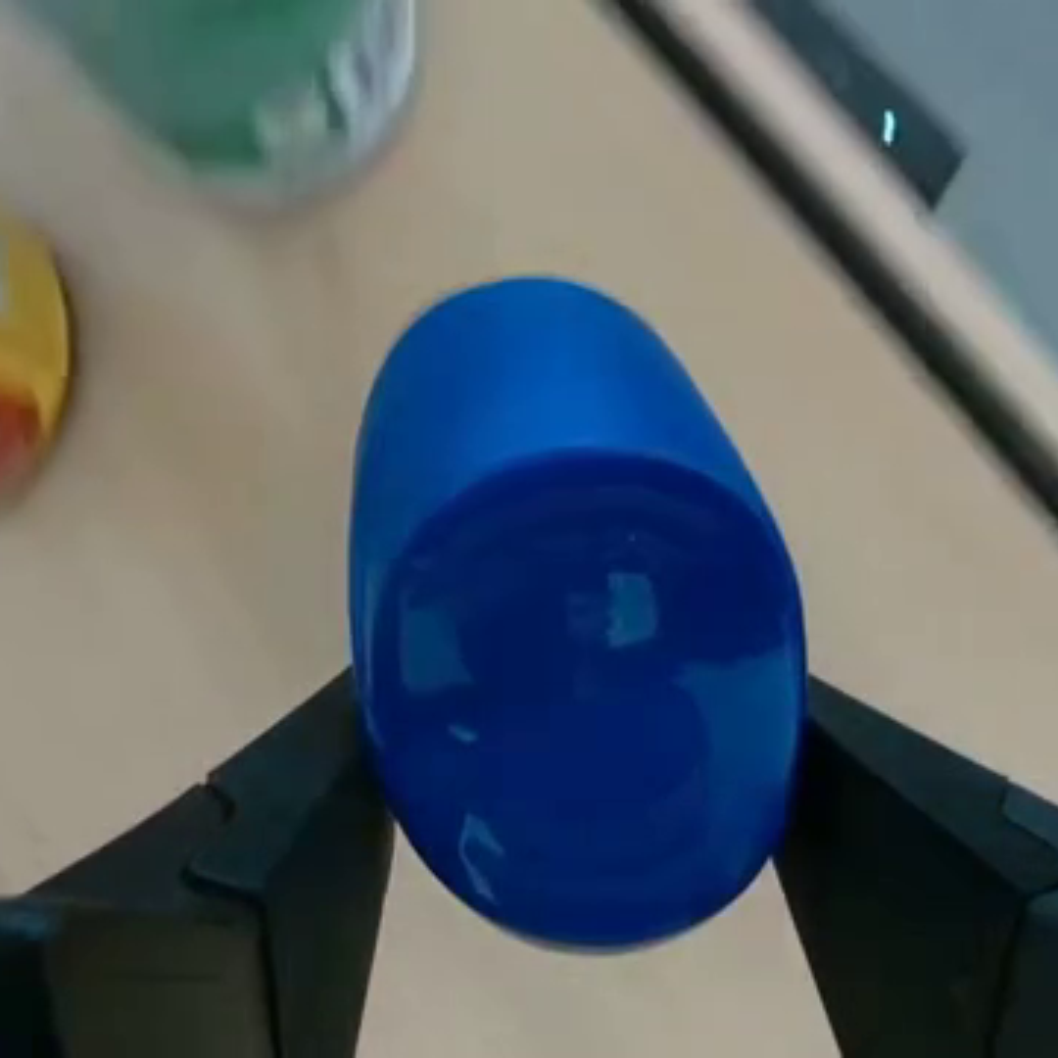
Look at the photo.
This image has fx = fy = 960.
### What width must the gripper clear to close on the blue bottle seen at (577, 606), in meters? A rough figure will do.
0.04 meters.

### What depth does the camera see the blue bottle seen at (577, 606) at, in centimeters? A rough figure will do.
8 centimeters.

